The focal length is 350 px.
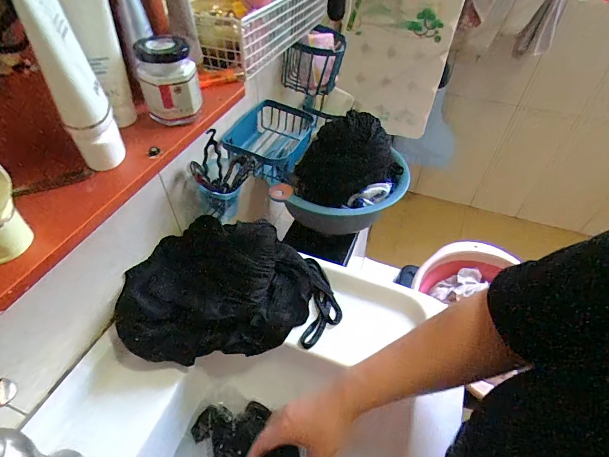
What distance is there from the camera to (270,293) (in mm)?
518

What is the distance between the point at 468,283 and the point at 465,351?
0.570 m

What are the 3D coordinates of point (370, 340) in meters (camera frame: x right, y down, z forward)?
(0.101, 0.173, 0.535)

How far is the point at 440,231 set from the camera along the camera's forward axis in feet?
6.441

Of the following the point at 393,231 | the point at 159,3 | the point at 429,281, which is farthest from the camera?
the point at 393,231

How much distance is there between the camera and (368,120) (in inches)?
29.11

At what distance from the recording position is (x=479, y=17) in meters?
0.915

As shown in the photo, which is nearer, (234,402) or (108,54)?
(108,54)

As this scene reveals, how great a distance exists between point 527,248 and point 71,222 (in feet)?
7.140

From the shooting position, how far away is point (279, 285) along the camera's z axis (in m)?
0.525

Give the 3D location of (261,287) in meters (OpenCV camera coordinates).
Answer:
(-0.063, 0.089, 0.519)

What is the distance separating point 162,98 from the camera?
0.326m

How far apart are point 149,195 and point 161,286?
0.439ft

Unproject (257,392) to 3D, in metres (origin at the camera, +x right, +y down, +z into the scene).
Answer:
(-0.071, 0.247, 0.525)

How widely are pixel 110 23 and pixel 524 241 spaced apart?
2.125 metres

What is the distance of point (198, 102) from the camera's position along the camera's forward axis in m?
0.347

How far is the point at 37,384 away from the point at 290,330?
0.312m

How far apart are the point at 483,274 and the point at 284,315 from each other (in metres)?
0.654

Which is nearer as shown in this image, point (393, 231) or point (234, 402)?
point (234, 402)

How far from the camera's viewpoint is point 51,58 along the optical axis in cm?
22.8

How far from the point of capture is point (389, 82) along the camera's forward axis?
1.091 metres

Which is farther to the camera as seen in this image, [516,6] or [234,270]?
[516,6]

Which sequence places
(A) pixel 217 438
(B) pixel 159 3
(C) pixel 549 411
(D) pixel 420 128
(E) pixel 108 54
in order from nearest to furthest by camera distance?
(E) pixel 108 54 < (C) pixel 549 411 < (B) pixel 159 3 < (A) pixel 217 438 < (D) pixel 420 128
